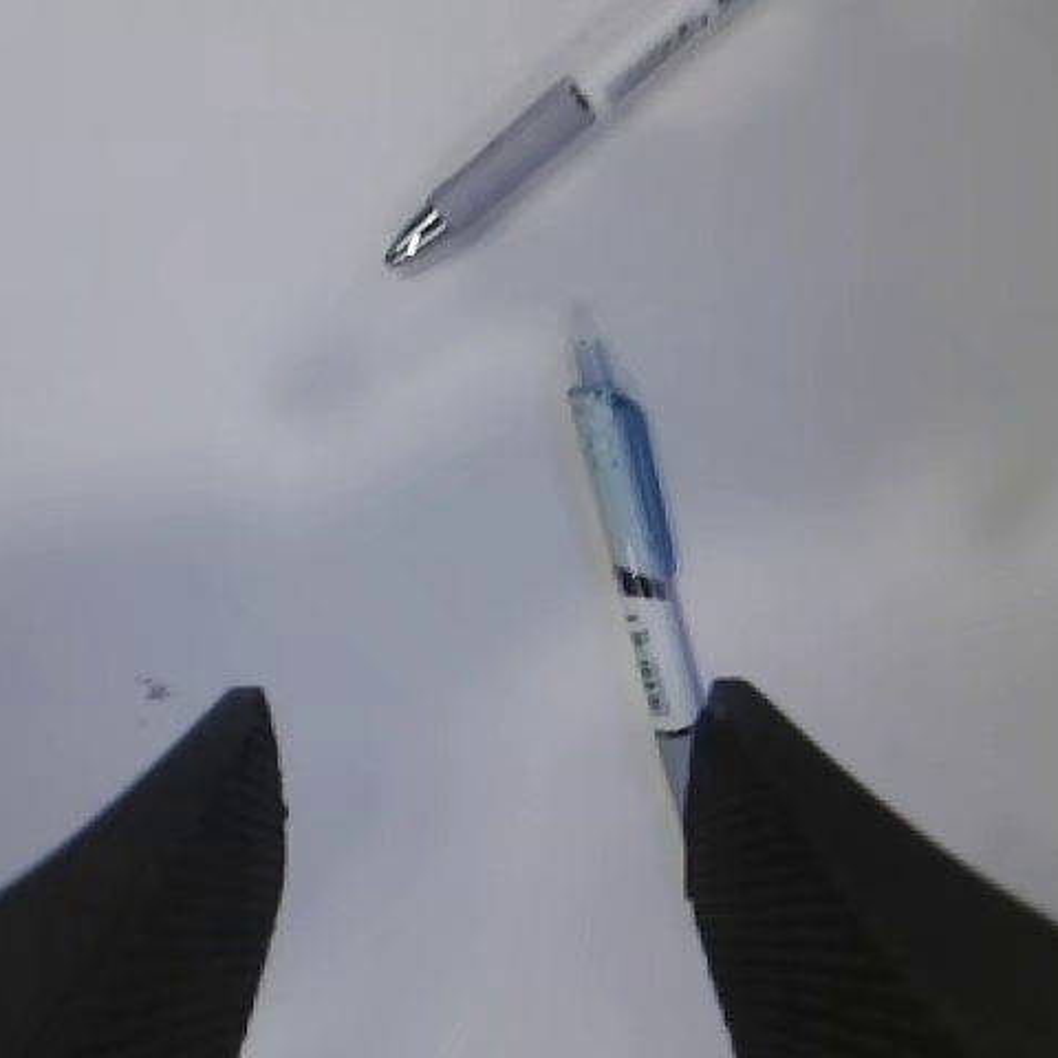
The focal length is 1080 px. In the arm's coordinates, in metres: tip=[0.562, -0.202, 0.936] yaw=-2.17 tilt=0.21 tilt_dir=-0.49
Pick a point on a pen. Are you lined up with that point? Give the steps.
Pen: pixel (655, 34)
Spot straight below the gripper: (482, 464)
Gap right in the picture ≈ 0.037 m
Gap up in the picture ≈ 0.095 m
Picture right, in the arm's axes = (cos(yaw), sin(yaw)) = (cos(-2.17), sin(-2.17)) = (-0.564, -0.826)
Picture up, in the arm's axes = (-sin(yaw), cos(yaw)) = (0.826, -0.564)
Move = gap right * picture right + gap up * picture up = 0.037 * (-0.564, -0.826) + 0.095 * (0.826, -0.564) = (0.058, -0.084) m
New position = tip + move = (0.562, -0.202) + (0.058, -0.084) = (0.620, -0.286) m
Length of the move = sqrt(0.058^2 + (-0.084)^2) = 0.102 m
Lined up (within 0.02 m)? 0.102 >= 0.02, so no
